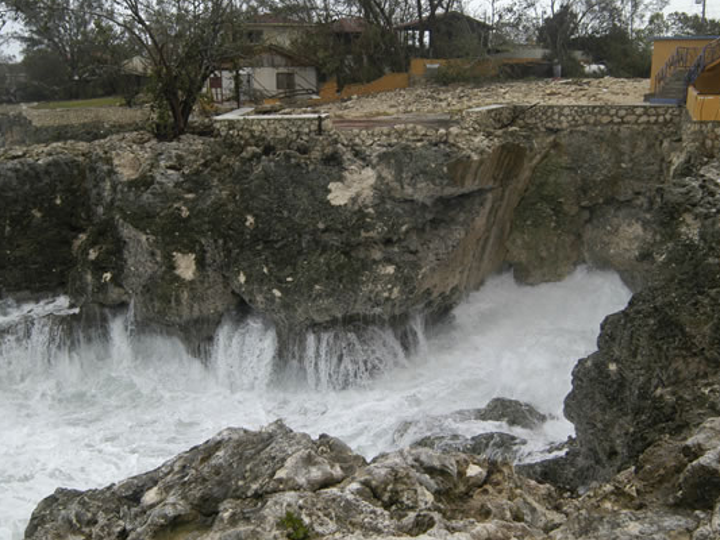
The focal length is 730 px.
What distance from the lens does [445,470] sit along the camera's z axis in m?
6.51

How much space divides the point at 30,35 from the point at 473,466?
30.7m

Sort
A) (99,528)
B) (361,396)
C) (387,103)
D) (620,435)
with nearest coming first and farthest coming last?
(99,528)
(620,435)
(361,396)
(387,103)

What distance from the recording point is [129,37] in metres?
18.9

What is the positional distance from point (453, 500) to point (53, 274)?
12.6m

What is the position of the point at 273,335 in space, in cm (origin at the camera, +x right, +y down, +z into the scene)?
(-174, 132, 1470)

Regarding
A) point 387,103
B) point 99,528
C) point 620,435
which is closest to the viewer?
point 99,528

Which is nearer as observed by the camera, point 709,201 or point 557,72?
point 709,201

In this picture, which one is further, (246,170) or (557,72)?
(557,72)

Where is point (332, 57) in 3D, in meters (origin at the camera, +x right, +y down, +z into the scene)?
(-0.90, -7.11, 24.32)

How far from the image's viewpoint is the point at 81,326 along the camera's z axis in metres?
15.5

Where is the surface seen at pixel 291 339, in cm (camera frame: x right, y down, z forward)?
(-137, 139, 1452)

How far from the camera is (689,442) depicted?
579 centimetres

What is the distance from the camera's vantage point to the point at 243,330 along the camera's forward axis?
49.1 ft

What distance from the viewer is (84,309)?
15544 millimetres

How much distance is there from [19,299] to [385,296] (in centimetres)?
818

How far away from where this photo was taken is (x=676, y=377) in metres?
7.81

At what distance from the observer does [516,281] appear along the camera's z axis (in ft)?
54.9

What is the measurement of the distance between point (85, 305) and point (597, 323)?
11.0 metres

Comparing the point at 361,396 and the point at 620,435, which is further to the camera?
the point at 361,396

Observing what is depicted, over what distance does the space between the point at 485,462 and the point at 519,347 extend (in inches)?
326

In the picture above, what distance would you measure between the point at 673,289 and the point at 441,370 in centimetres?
679

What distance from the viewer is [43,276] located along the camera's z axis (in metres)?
16.2
